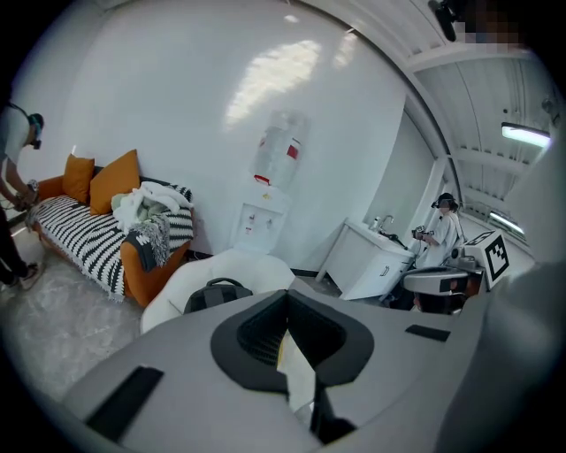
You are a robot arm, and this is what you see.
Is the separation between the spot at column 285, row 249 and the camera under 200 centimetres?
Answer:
yes
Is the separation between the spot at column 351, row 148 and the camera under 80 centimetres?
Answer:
no
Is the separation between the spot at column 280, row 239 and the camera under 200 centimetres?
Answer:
yes
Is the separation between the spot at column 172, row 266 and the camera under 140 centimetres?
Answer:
yes
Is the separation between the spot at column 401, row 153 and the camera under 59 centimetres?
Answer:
no
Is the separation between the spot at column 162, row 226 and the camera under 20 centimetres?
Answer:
no
